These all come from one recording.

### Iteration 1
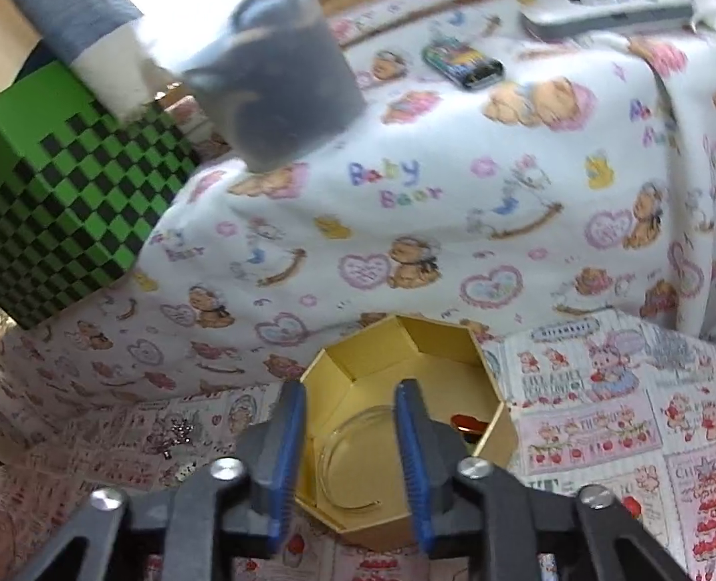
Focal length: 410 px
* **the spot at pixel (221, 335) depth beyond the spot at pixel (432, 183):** 0.097 m.

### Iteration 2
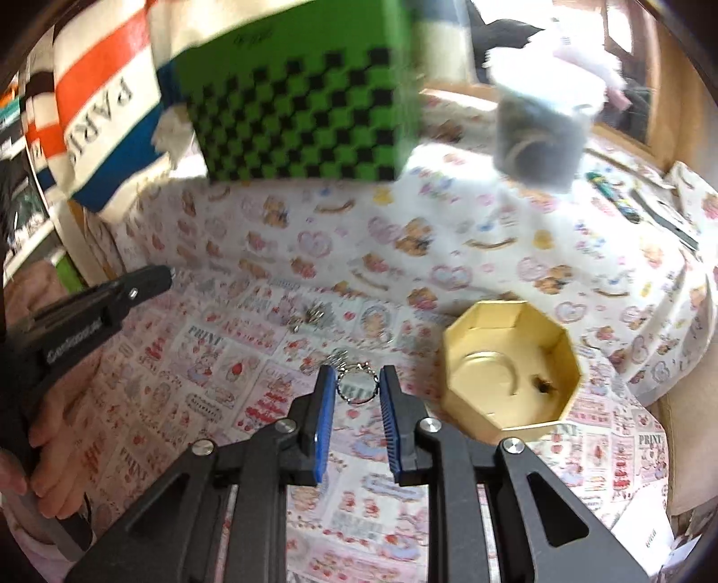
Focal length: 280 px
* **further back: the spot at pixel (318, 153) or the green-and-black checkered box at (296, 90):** The spot at pixel (318, 153).
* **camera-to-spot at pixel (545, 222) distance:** 0.162 m.
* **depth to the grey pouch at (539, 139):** 0.137 m.
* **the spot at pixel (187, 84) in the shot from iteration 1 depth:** 0.172 m.
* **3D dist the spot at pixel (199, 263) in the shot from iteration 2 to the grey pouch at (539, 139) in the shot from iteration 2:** 0.425 m.
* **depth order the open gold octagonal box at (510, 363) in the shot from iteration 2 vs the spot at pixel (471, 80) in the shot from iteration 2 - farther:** The open gold octagonal box at (510, 363) in the shot from iteration 2.
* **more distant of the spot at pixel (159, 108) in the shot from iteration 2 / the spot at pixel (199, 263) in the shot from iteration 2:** The spot at pixel (199, 263) in the shot from iteration 2.
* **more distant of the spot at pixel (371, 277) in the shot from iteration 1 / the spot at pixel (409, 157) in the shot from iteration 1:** The spot at pixel (371, 277) in the shot from iteration 1.
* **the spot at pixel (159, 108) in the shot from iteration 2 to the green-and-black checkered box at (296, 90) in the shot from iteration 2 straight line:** 0.218 m.
